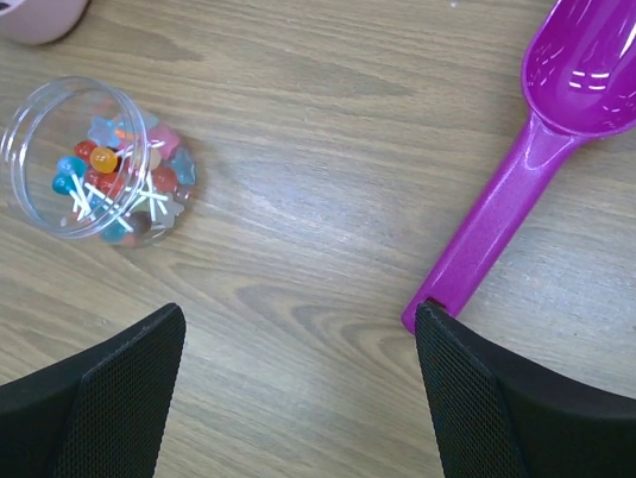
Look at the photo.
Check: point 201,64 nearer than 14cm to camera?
no
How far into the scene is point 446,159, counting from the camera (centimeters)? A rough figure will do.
25cm
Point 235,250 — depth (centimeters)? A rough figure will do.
27cm
